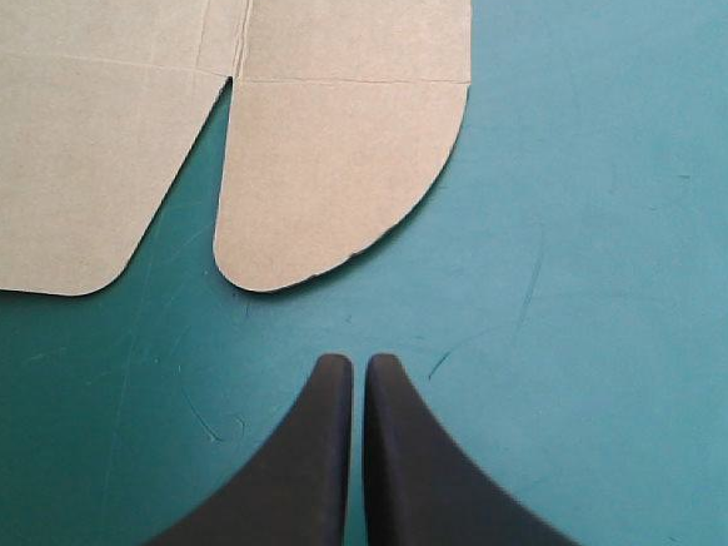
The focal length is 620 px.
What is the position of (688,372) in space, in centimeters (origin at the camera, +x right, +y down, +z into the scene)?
(10.7, 3.3, 21.2)

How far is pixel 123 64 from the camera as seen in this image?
0.257m

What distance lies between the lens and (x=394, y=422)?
9.3cm

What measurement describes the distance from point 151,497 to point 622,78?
0.233m

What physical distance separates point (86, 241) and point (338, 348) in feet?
0.344

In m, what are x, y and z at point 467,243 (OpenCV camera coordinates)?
(0.038, -0.011, 0.228)

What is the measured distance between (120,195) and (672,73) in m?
0.223

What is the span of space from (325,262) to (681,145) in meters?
0.142

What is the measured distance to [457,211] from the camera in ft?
0.763

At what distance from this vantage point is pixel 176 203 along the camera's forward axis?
23.9 cm

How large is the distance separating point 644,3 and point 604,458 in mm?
184

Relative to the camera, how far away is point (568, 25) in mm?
256

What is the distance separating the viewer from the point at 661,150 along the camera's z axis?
0.776ft

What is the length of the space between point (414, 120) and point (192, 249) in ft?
0.329

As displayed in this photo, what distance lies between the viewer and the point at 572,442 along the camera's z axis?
206 millimetres

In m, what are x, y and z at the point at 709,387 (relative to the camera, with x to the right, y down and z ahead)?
(0.113, 0.037, 0.210)

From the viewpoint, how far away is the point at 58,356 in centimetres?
22.3

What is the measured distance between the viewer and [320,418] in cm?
9.3
